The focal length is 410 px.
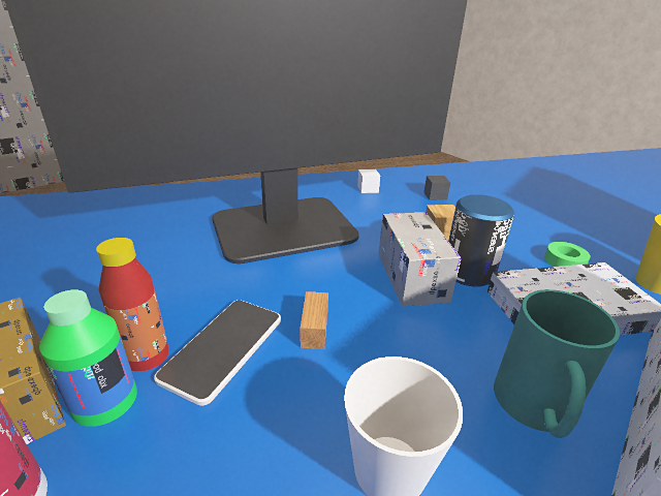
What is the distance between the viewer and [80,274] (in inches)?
22.26

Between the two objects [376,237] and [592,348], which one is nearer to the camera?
[592,348]

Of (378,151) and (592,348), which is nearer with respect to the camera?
(592,348)

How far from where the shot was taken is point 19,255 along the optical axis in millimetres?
600

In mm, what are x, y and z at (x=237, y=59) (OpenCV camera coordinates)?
(-122, -246, 533)

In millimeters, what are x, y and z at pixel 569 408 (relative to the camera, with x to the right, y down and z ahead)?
(186, 125, 317)

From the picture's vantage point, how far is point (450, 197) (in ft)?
2.700

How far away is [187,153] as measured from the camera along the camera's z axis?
56.9 centimetres

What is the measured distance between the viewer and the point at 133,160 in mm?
548

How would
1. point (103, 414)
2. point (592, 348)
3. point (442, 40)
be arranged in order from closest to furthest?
point (592, 348) → point (103, 414) → point (442, 40)

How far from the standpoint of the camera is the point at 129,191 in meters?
0.801

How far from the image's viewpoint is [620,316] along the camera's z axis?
0.474 meters

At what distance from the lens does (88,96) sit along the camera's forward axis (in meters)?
0.493

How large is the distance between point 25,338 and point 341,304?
33.0 cm

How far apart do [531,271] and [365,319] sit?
9.29 inches

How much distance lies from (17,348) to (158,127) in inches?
12.25

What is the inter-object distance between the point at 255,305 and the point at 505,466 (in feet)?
1.025

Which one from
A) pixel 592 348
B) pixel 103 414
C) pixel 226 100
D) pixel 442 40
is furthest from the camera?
pixel 442 40

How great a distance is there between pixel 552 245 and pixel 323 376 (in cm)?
43.2

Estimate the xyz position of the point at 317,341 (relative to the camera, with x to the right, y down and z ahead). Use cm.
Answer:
(-1.4, 10.4, 45.4)

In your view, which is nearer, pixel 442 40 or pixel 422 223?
pixel 422 223

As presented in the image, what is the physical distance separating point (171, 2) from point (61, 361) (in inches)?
16.04

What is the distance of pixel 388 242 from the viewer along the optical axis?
57.1 centimetres
